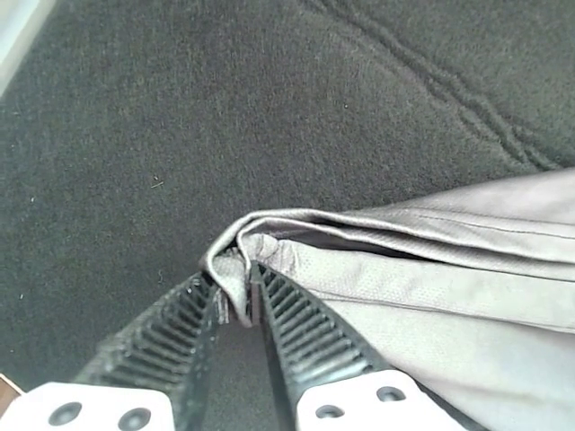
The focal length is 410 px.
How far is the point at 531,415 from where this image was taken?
191 millimetres

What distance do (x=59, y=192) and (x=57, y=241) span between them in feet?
0.100

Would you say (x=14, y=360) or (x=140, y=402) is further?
(x=14, y=360)

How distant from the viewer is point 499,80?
199 millimetres

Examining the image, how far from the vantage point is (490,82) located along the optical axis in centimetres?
20.0

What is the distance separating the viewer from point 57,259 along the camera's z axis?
0.256m

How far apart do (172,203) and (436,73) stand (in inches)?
6.22

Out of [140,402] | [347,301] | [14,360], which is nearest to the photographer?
[140,402]

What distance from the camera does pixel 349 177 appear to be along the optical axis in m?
0.215

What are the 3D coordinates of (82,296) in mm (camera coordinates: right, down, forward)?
(-120, 53, 252)

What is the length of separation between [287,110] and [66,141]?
0.140 m

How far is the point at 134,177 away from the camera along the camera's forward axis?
0.244 m

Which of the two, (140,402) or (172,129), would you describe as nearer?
(140,402)

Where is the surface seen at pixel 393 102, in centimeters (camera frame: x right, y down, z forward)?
(5.9, -5.5, 21.0)

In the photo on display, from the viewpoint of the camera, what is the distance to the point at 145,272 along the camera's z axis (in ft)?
0.794

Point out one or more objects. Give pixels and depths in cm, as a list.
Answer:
- grey shirt (430,270): 18.7 cm

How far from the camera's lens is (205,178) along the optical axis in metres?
0.234

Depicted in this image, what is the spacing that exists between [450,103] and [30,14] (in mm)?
261
